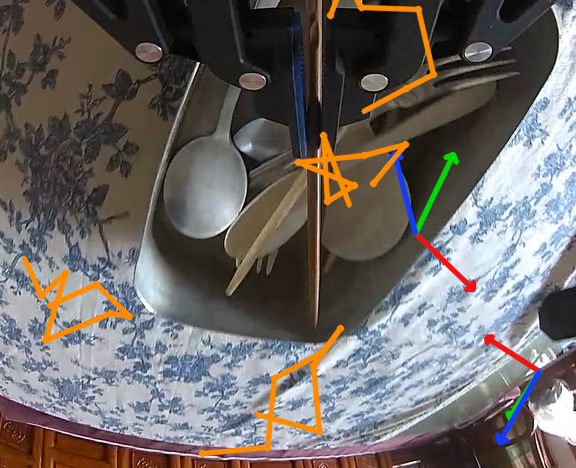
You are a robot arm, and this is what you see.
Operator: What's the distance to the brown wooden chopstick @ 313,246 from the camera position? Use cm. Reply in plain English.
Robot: I'd say 14.5 cm.
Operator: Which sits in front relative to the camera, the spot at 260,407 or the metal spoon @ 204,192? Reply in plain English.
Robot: the metal spoon @ 204,192
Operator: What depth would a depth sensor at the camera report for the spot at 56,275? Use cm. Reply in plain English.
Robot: Somewhere near 19.6 cm.
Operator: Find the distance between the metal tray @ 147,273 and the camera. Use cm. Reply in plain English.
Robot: 14.5 cm or so.
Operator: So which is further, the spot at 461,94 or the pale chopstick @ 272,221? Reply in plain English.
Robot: The pale chopstick @ 272,221, by depth.
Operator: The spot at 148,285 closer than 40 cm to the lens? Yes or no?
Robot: Yes.
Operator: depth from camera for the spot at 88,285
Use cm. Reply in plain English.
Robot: Looks like 20.6 cm.
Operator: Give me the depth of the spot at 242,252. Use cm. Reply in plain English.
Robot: 16.7 cm.
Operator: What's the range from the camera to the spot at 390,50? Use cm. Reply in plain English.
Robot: It's 6.4 cm away.
